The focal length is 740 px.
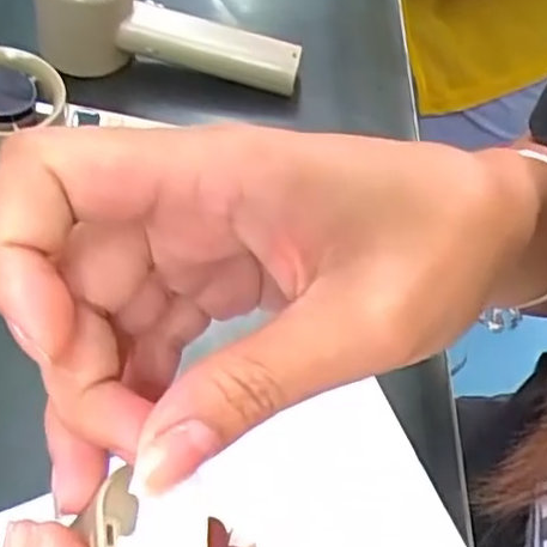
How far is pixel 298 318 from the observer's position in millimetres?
157

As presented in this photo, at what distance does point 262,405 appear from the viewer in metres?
0.16

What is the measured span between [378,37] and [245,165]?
0.38 m

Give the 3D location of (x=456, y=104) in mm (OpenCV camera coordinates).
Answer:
(183, -169, 736)

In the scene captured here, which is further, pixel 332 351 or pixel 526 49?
pixel 526 49

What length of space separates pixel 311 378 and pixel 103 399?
4.5cm

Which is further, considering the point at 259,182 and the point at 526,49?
the point at 526,49

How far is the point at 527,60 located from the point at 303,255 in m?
0.71

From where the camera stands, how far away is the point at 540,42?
756 millimetres

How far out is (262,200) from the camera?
148 mm

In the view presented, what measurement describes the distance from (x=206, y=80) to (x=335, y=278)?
32.1cm

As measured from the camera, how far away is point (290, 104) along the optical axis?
0.45 meters

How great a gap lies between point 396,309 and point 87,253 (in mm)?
66

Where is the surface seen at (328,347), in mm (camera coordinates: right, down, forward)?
(11, 15, 153)

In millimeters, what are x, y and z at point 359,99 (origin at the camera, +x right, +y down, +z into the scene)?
(56, -113, 482)

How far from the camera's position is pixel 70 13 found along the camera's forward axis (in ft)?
1.38

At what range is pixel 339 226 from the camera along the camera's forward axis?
0.15 m

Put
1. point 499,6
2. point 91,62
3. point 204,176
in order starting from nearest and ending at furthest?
point 204,176 → point 91,62 → point 499,6

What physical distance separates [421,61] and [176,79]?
0.32 meters

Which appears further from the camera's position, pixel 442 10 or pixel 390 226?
pixel 442 10

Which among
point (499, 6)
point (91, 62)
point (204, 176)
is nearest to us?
point (204, 176)

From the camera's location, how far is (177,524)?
0.16m

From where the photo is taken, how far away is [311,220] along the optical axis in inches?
6.00
